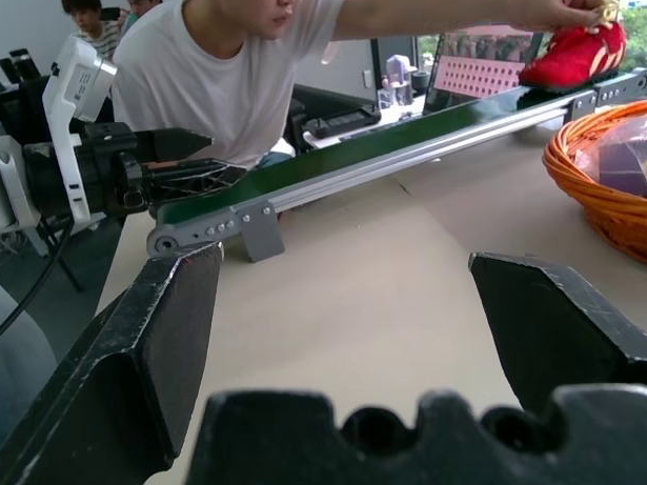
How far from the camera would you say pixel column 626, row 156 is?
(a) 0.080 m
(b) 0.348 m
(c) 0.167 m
(b) 0.348 m

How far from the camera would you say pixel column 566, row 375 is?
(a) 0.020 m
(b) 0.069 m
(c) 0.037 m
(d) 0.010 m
(b) 0.069 m

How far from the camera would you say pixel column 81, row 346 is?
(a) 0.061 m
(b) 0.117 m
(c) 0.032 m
(a) 0.061 m

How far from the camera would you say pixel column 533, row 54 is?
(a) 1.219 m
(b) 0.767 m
(b) 0.767 m

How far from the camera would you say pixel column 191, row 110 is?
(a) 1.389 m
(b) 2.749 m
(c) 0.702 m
(c) 0.702 m

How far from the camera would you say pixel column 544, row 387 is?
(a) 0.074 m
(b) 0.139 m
(a) 0.074 m

